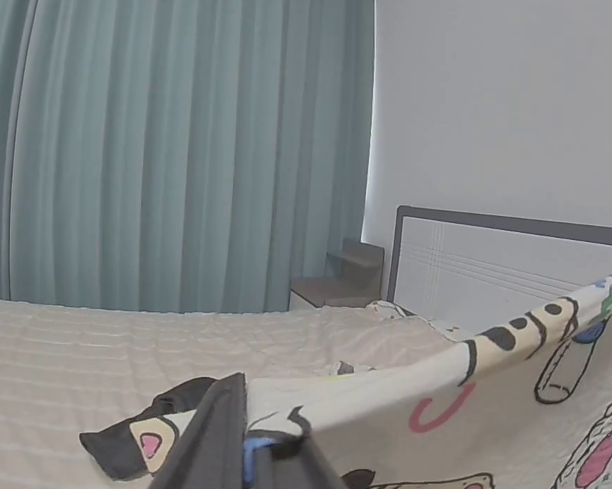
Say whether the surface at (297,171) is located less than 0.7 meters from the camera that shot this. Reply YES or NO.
NO
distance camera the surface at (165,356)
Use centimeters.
95.1
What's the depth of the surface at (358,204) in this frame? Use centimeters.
189.2
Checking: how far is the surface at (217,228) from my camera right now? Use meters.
1.591
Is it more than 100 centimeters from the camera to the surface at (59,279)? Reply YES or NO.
YES
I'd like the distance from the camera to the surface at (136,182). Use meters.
1.408
